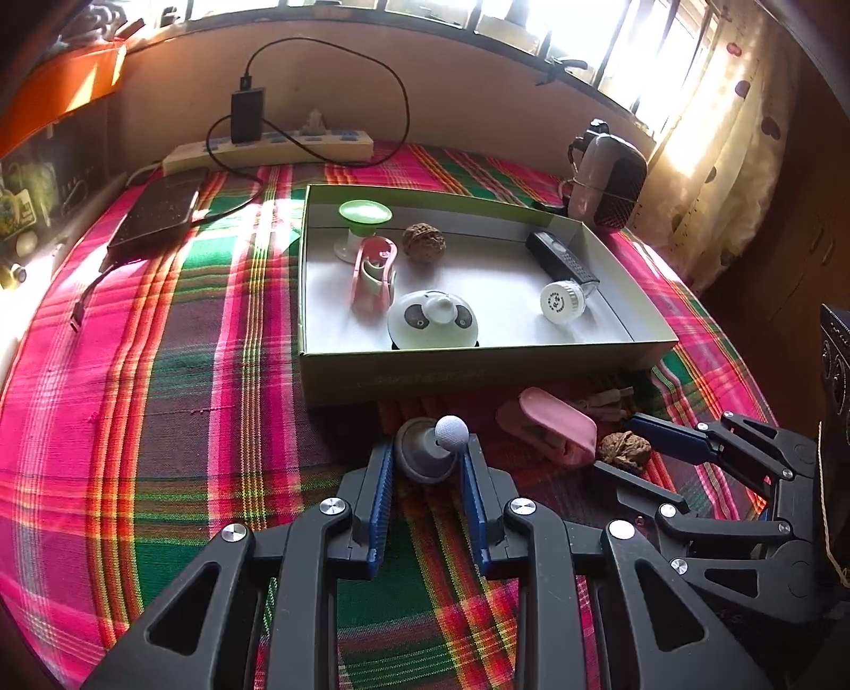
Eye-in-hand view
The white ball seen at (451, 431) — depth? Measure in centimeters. Close to 10.4 centimeters.
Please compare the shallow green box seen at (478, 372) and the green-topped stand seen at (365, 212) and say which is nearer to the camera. The shallow green box is closer.
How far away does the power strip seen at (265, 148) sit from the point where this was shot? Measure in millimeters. 272 millimeters, roughly.
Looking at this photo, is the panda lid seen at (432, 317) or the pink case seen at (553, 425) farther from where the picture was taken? Looks like the panda lid.
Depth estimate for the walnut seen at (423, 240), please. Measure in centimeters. 19.2 centimeters, roughly.
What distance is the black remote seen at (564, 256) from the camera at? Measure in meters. The black remote seen at (564, 256) sits about 0.226 meters away.
